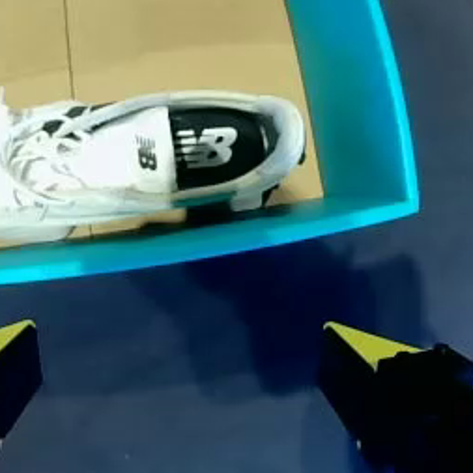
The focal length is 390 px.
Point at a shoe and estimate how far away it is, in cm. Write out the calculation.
Pixel: (45, 171)
Edges: (114, 103), (117, 217)
Size in pixels = √((117 − 114)² + (217 − 103)²) = 114 px
Actual size ≈ 7.1 cm
Distance from the camera = focal length × actual size ÷ size in pixels = 390 × 7.1 ÷ 114 = 24.3 cm
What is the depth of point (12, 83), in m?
0.332
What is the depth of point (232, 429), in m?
0.339
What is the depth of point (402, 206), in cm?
20.8
